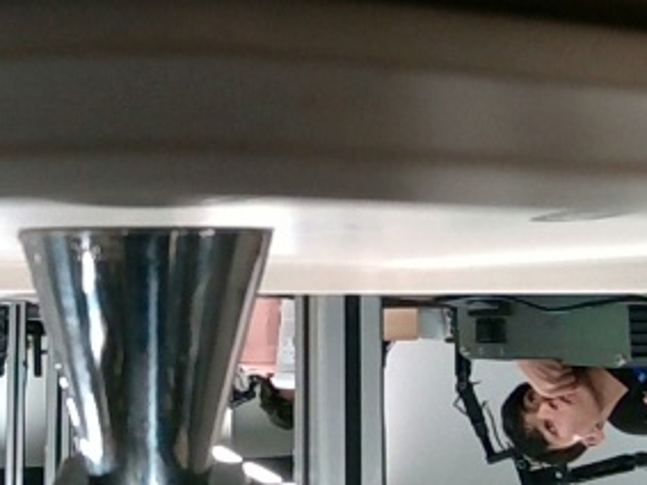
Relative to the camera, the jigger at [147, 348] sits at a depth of 11.6 centimetres.
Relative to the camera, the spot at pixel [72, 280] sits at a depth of 11.3 centimetres.
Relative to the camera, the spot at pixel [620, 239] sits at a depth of 24.6 centimetres.
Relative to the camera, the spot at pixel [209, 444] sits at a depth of 13.0 centimetres.
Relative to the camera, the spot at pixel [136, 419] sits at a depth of 12.1 centimetres.
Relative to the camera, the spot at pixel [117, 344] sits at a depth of 11.6 centimetres.
